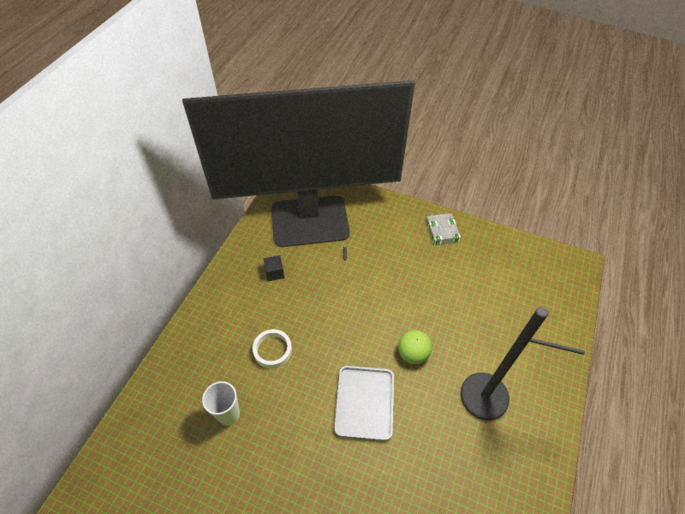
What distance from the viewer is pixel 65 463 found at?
4.656ft

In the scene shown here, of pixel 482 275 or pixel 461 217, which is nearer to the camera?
pixel 482 275

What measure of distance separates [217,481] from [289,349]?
32.5 centimetres

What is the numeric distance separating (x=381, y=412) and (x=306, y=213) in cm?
60.4

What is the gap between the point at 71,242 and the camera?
116.6cm

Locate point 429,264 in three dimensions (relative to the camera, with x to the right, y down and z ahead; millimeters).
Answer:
(242, 20, 1390)

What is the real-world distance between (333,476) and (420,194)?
196.4 cm

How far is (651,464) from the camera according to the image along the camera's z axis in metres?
1.974

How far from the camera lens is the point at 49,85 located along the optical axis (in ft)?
3.204

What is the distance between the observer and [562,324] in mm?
1285

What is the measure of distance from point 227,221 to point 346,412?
988 mm

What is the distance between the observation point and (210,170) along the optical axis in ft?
4.110

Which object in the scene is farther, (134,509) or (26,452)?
(26,452)

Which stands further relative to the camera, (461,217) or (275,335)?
(461,217)

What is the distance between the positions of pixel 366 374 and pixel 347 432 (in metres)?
0.144

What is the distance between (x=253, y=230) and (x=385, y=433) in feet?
2.222

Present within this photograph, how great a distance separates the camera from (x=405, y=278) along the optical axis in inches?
53.59

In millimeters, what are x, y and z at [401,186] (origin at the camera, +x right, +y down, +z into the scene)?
(333, -401, 2830)

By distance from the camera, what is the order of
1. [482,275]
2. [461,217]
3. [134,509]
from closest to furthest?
[134,509] → [482,275] → [461,217]

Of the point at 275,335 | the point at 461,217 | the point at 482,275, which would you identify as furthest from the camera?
the point at 461,217

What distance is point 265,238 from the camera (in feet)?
4.713

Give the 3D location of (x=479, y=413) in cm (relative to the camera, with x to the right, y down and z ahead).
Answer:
(31.1, 35.6, 113.6)

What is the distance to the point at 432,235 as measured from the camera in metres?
1.417
